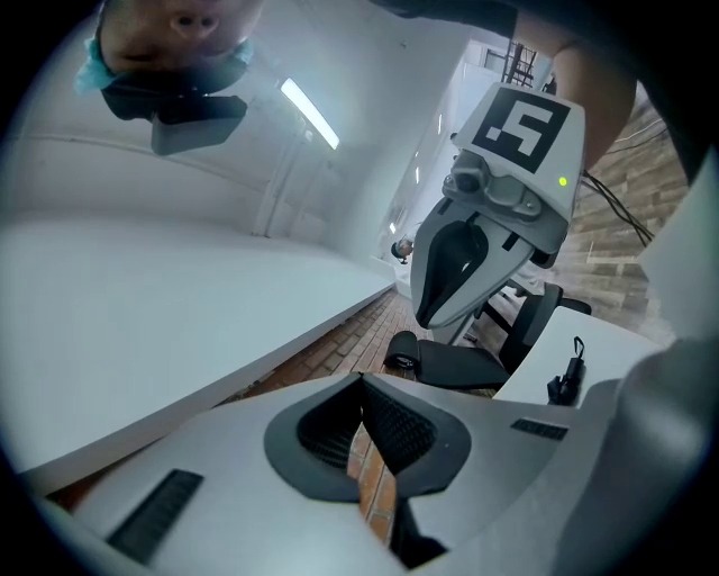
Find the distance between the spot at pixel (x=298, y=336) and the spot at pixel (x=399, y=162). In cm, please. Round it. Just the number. 358
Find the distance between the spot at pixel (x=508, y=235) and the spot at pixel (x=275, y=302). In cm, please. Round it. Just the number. 71
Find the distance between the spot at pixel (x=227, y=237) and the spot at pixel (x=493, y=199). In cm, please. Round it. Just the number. 157
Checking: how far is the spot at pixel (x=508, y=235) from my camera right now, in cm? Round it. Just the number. 10
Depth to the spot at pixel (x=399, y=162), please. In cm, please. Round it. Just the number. 277
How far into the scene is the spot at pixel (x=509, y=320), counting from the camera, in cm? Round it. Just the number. 152
